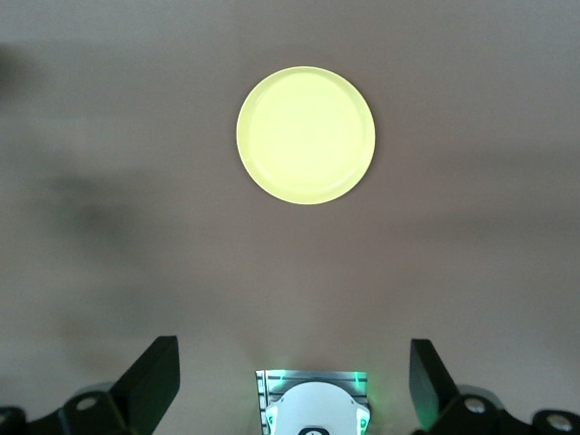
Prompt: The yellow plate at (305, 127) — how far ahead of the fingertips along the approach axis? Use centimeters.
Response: 38.7 centimeters more.

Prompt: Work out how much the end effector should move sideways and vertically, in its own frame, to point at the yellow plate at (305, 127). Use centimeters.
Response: Move 1.2 centimeters left and 12.2 centimeters up.

